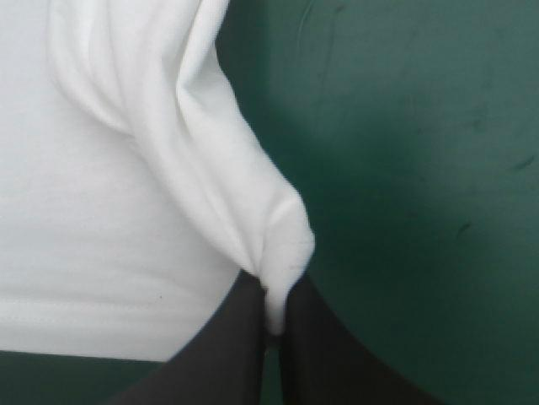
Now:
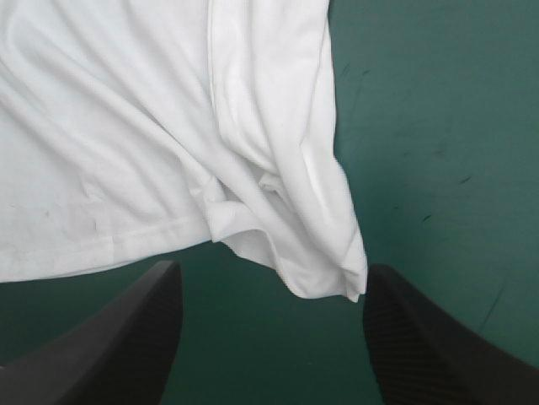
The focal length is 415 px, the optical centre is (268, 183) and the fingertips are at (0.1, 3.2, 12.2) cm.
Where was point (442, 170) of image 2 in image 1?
[483, 152]
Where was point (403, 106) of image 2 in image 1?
[407, 54]
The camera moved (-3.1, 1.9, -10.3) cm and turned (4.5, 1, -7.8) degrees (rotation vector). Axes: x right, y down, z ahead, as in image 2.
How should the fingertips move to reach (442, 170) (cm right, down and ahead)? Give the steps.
Match in image 1: (483, 152)
Lens distortion: small
With the camera's turn undone = (483, 152) rotated by (-4.5, -1, 7.8) degrees = (474, 213)
Shift in y = 213 − 170 = 43 px
Pixels from centre = 213 − 183 = 30 px
Depth = (focal length × move down − pixels from centre × move ahead) / shift = (415 × 1.9 − 30 × (-10.3)) / 43 = (788.5 − (-309)) / 43 = 1097.5 / 43 = 25.5 cm
Right of the camera = (x − centre x) × depth / focal length = (442 − 268) × 25.5 / 415 = 10.7 cm
Down from the camera = (y − centre y) × depth / focal length = (170 − 183) × 25.5 / 415 = -0.8 cm
Offset = (right, down, depth) − fingertips = (10.7, -0.8, 25.5) − (0.1, 3.2, 12.2) = (10.6, -4.0, 13.3) cm
Would the fingertips close on that exact spot? no
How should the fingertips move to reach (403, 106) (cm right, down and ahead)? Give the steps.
Match in image 1: (407, 54)
Lens distortion: small
With the camera's turn undone = (407, 54) rotated by (-4.5, -1, 7.8) degrees = (410, 108)
Shift in x = 410 − 403 = 7 px, too small to triangulate
Depth by eye ≈ 26.7 cm
Right of the camera = (x − centre x) × depth / focal length = (403 − 268) × 26.7 / 415 = 8.7 cm
Down from the camera = (y − centre y) × depth / focal length = (106 − 183) × 26.7 / 415 = -5.0 cm
Offset = (right, down, depth) − fingertips = (8.7, -5.0, 26.7) − (0.1, 3.2, 12.2) = (8.6, -8.2, 14.5) cm
Would the fingertips close on that exact spot? no
